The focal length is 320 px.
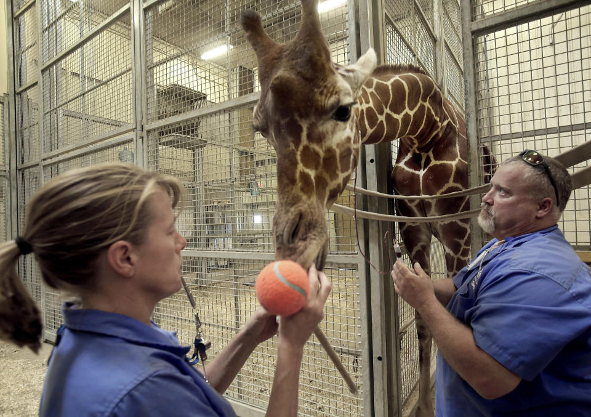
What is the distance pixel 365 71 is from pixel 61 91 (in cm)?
457

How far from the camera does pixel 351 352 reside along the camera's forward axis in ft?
6.90

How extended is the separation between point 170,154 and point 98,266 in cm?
312

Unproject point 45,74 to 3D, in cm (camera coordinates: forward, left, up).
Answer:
(430, 337, 181)

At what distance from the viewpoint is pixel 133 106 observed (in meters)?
2.98

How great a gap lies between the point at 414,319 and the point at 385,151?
1.51 m

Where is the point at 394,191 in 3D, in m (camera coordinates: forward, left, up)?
(2.10, -0.66, 0.11)

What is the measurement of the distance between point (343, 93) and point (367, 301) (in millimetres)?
1243

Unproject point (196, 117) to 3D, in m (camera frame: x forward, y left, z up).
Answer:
(2.59, 0.80, 0.74)

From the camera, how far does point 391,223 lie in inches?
79.6

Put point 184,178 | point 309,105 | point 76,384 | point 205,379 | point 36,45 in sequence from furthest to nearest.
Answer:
point 36,45
point 184,178
point 309,105
point 205,379
point 76,384

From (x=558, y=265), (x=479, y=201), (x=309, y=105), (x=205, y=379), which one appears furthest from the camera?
(x=479, y=201)

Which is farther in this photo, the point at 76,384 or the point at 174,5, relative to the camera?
the point at 174,5

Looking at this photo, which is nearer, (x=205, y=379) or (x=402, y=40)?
(x=205, y=379)

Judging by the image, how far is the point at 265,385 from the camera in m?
2.71

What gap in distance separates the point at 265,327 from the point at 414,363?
91.7 inches

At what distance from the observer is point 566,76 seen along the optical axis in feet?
11.7

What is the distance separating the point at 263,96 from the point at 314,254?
69cm

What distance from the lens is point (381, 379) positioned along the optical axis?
1862mm

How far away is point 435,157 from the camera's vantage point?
79.7 inches

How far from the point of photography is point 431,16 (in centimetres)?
405

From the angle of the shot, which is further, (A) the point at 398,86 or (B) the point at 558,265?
(A) the point at 398,86

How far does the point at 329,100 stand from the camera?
1.23 metres
